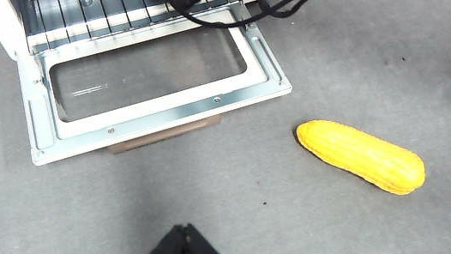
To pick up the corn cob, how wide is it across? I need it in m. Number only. 0.045
